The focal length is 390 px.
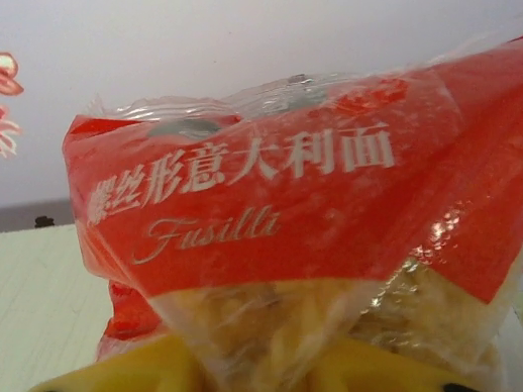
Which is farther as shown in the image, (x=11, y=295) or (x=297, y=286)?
(x=11, y=295)

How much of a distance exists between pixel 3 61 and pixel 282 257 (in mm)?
362

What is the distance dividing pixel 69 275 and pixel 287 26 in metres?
0.240

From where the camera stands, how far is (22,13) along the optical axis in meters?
0.304

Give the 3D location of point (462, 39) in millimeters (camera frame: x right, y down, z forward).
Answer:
(159, -124, 315)

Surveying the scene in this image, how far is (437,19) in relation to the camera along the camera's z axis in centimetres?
30.6

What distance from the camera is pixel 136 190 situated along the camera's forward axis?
0.097 meters

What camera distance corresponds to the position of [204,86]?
0.343 m

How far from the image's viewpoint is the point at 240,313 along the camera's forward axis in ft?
0.246

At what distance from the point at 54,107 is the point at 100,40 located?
8.6 cm

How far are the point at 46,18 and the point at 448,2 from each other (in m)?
0.315

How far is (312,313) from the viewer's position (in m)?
0.075

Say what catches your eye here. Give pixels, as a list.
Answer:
- red bag (251,183)

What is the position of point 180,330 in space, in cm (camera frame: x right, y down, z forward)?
(-1.6, 2.6, 7.5)

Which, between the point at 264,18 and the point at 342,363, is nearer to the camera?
the point at 342,363

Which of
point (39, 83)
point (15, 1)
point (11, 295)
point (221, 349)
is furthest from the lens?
point (39, 83)

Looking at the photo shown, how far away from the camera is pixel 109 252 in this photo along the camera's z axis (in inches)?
3.54

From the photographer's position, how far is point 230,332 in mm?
73
